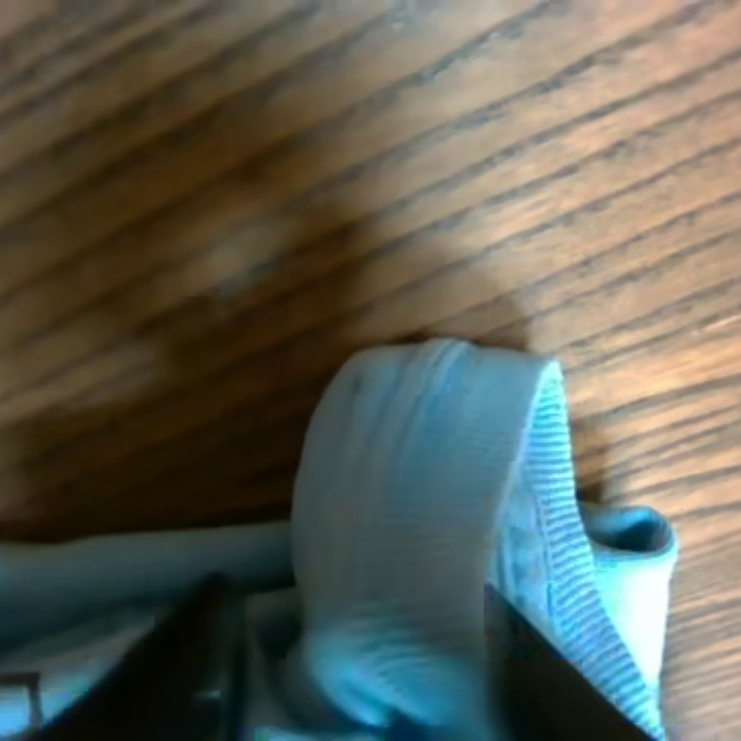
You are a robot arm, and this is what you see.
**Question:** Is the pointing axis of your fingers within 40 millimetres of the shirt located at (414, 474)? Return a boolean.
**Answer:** true

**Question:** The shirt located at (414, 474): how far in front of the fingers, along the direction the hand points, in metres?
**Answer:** 0.008

